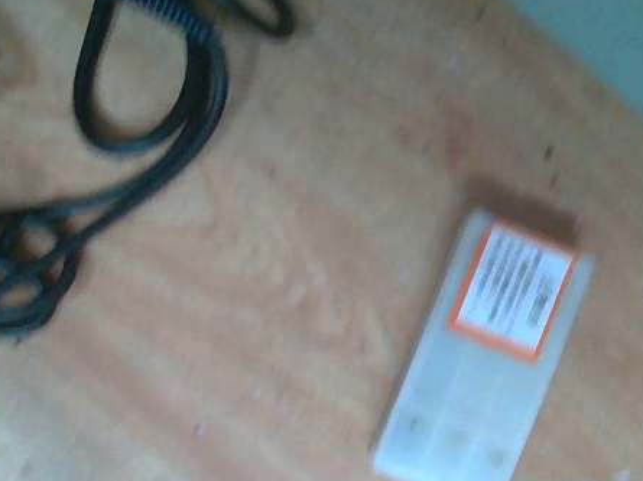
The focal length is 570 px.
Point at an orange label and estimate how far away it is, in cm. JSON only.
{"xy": [513, 289], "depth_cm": 19.6}
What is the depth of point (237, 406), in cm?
21.0
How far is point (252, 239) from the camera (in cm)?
21.0
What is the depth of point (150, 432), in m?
0.208
